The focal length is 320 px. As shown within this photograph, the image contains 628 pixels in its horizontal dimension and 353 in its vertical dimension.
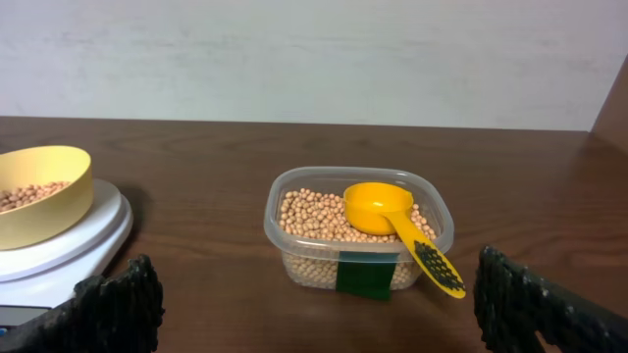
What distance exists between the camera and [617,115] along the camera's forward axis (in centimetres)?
58.5

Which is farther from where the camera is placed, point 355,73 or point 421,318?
point 355,73

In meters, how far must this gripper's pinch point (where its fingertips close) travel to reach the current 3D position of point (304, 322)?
0.191

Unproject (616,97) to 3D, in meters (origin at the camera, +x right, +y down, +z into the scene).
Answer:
(0.568, -0.144, 0.587)

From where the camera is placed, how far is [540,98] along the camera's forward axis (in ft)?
1.989

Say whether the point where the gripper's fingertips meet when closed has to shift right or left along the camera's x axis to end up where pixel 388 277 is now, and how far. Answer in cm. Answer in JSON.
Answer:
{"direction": "right", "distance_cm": 6.5}

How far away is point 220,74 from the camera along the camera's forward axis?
568mm

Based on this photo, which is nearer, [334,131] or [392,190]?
[392,190]

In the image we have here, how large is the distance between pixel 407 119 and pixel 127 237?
50.9 cm

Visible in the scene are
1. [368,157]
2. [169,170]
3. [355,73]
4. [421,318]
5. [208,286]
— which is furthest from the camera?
[355,73]

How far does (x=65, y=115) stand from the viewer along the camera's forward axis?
1.968 ft

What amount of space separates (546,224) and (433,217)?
200mm

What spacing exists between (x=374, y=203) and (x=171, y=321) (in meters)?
0.207

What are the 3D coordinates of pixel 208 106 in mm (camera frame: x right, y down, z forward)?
(-193, -129, 598)

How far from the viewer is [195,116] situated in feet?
1.995

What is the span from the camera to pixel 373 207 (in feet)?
1.025

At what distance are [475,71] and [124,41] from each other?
24.39 inches

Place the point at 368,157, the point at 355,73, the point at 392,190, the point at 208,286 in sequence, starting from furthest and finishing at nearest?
the point at 355,73 > the point at 368,157 > the point at 392,190 > the point at 208,286

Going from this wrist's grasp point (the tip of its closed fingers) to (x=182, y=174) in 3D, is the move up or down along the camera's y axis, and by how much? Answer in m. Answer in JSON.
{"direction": "up", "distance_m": 0.036}

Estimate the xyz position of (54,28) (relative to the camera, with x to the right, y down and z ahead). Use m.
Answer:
(-0.426, -0.243, 0.524)

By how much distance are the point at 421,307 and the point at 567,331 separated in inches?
9.46

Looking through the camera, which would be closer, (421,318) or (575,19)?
(421,318)

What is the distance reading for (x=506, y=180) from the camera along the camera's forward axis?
466mm

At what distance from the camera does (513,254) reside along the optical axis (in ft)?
1.103

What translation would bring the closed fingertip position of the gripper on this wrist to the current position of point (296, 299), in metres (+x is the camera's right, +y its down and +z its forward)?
(-0.012, 0.076, 0.188)

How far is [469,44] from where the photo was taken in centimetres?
55.2

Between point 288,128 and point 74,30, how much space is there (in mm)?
393
